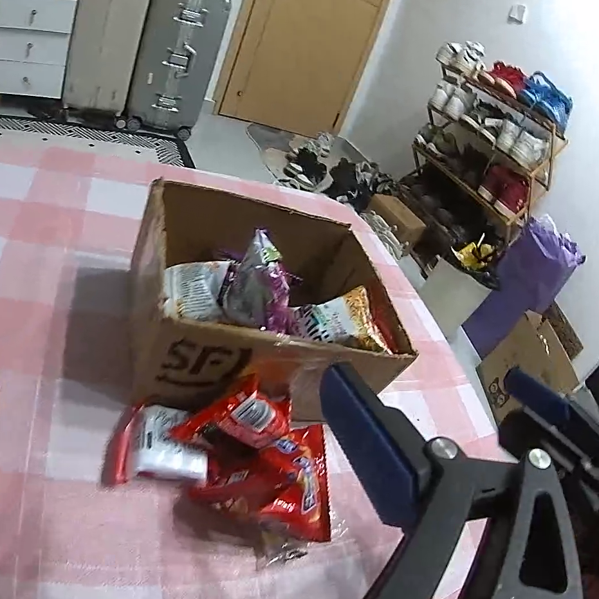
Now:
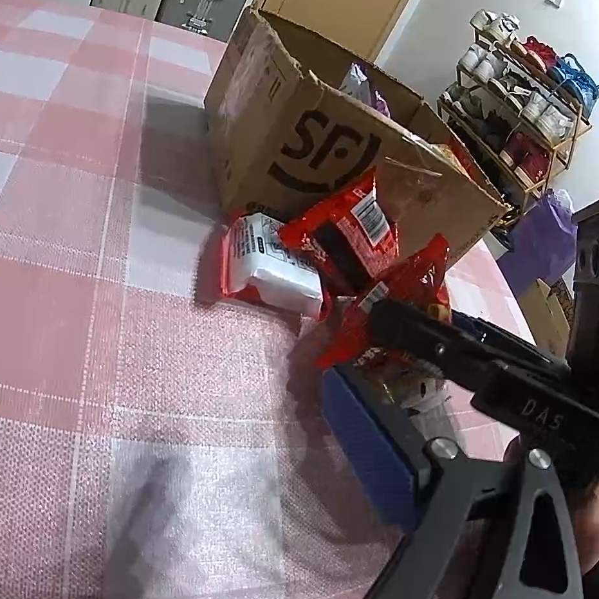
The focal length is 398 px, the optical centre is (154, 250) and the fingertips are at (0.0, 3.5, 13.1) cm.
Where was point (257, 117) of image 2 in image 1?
[146, 328]
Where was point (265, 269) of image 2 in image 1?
[152, 462]
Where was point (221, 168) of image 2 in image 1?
[134, 351]
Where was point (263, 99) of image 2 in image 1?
[147, 316]
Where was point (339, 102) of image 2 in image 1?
[202, 332]
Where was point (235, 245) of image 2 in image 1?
[133, 437]
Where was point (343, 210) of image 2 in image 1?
[225, 412]
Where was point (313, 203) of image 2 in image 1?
[204, 393]
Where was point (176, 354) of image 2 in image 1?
[82, 524]
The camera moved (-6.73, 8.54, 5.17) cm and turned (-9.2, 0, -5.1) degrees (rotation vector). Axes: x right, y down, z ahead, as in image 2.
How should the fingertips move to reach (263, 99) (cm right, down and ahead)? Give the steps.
In image 1: (147, 316)
Lens distortion: too large to triangulate
Estimated depth ≈ 20.8 cm
Right of the camera ≈ 6.2 cm
Down from the camera ≈ -8.6 cm
From the fingertips = (right, down, depth) − fingertips = (6.2, -8.6, 20.8) − (0.0, 3.5, 13.1) = (6.2, -12.1, 7.7) cm
Between the fingers? no
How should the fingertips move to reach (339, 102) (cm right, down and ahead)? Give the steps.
In image 1: (202, 332)
Lens distortion: too large to triangulate
Estimated depth ≈ 17.4 cm
Right of the camera ≈ 9.3 cm
Down from the camera ≈ -7.4 cm
From the fingertips = (right, down, depth) − fingertips = (9.3, -7.4, 17.4) − (0.0, 3.5, 13.1) = (9.3, -10.9, 4.3) cm
Between the fingers? no
